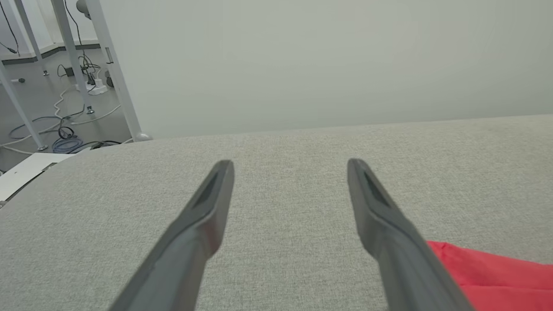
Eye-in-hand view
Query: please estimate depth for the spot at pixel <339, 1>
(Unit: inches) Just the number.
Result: 22.1
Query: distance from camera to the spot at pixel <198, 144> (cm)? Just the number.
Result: 44.2
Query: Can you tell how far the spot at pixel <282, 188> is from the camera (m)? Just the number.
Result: 0.330
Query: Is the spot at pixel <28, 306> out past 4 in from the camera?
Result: yes
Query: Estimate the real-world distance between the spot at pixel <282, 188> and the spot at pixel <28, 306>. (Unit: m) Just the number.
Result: 0.250
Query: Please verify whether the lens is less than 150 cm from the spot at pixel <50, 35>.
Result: no
